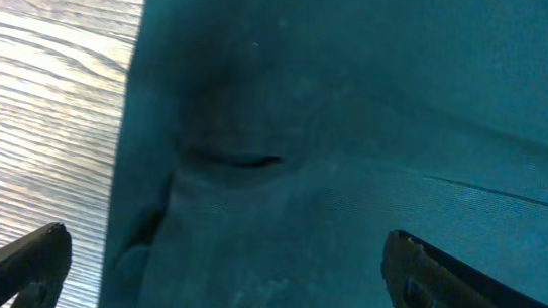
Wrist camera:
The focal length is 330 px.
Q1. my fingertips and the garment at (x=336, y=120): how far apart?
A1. Around 7.6cm to the garment at (x=336, y=120).

